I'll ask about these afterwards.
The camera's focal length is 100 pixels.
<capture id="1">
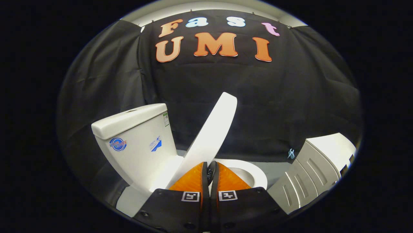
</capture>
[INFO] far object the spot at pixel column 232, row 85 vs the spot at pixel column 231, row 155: the spot at pixel column 231, row 155
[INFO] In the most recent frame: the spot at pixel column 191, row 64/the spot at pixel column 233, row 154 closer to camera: the spot at pixel column 191, row 64
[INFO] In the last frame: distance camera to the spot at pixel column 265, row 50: 71.3 cm
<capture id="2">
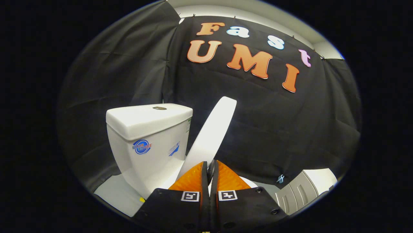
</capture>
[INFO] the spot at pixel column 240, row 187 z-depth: 7.2 cm
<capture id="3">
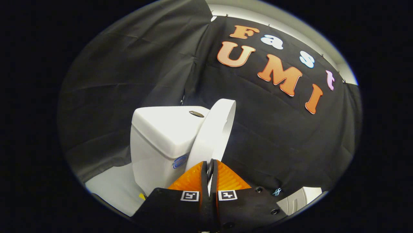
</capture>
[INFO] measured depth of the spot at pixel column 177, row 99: 131.9 cm
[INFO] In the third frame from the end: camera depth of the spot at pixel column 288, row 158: 102.7 cm
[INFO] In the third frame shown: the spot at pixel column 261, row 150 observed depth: 97.1 cm
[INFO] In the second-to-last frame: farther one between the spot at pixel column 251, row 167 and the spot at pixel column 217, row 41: the spot at pixel column 251, row 167
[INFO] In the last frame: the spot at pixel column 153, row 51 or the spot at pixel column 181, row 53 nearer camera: the spot at pixel column 153, row 51
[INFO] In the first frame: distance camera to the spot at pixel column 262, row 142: 112.5 cm
